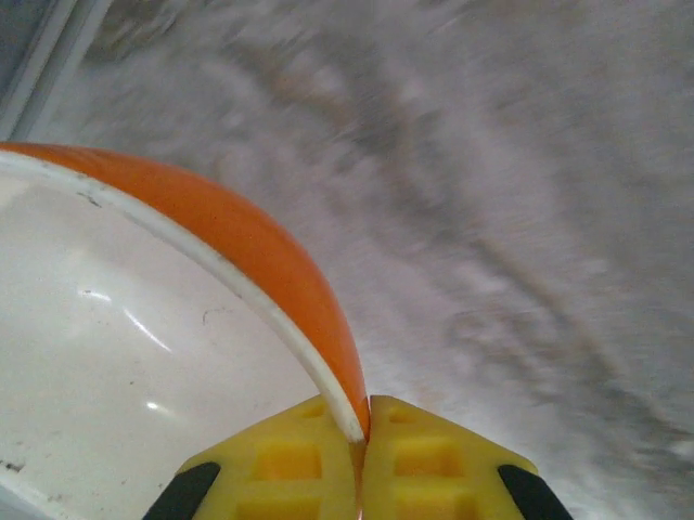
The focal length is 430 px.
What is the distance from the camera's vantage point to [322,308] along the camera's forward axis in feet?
0.274

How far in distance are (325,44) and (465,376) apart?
9.80 inches

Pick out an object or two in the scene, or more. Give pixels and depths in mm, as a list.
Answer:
- white-lined orange bowl [271,265]: 75 mm

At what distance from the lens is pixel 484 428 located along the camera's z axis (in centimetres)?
32.9

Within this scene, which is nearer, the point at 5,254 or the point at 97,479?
the point at 5,254

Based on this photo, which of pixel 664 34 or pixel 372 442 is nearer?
pixel 372 442

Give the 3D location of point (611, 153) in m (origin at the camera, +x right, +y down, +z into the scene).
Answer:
(0.173, -0.072, 0.281)

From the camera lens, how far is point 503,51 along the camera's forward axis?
0.265 metres

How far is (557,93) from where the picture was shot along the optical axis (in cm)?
27.1

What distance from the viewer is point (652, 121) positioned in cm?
27.7

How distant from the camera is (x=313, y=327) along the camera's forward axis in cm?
7.4

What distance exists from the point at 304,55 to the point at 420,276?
16.3 centimetres

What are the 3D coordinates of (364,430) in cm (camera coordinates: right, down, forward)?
(0.2, 2.9, 7.2)

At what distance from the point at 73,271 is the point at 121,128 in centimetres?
19.5

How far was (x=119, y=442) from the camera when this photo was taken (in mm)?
131

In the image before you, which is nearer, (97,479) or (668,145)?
(97,479)

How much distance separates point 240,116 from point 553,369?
287mm

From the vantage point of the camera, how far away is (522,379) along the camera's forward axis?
1.049 ft
